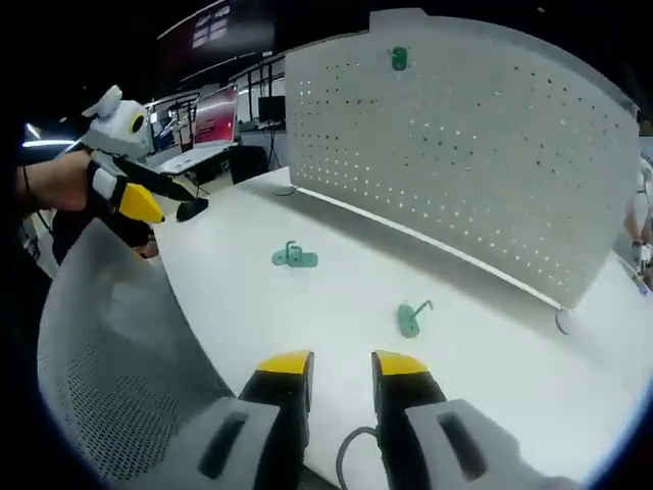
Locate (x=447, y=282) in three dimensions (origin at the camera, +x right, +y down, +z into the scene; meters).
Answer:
(0.164, 0.048, 0.297)

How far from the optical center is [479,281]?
0.296 meters

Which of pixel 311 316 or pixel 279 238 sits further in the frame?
pixel 279 238

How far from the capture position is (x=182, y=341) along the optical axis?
0.675ft

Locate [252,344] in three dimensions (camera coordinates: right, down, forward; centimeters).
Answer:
(-9.8, 10.6, 21.4)

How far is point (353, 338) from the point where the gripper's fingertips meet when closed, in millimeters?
108

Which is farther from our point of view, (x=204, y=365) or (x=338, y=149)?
(x=338, y=149)

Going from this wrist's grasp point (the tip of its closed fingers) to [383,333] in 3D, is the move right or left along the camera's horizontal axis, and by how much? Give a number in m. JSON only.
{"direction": "right", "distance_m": 0.039}

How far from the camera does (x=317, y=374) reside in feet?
0.629

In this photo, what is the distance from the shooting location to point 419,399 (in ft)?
0.197

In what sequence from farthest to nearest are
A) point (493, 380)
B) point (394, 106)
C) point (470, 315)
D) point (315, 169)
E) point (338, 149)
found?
point (315, 169), point (338, 149), point (394, 106), point (470, 315), point (493, 380)

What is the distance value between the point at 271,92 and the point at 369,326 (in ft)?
18.894

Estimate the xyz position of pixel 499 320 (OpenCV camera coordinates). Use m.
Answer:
(0.227, 0.098, 0.233)

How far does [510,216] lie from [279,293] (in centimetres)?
35.8

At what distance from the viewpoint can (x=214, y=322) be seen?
0.231m

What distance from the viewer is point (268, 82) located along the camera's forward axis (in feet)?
12.790

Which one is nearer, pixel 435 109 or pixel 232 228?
pixel 435 109

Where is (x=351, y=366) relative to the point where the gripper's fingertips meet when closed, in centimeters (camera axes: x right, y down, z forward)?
(0.1, 6.4, 7.2)

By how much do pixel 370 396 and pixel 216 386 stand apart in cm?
15.9

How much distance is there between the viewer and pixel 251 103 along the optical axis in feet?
13.738

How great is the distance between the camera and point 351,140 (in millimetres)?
374

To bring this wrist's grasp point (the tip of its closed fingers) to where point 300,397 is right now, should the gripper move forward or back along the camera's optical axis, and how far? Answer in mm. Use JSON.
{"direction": "back", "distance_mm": 66}

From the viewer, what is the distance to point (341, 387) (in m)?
0.181

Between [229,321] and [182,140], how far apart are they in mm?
5023

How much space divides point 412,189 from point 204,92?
5.838 m

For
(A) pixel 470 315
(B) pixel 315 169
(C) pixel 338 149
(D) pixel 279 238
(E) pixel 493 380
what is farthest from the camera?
(B) pixel 315 169

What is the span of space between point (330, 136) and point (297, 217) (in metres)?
0.185
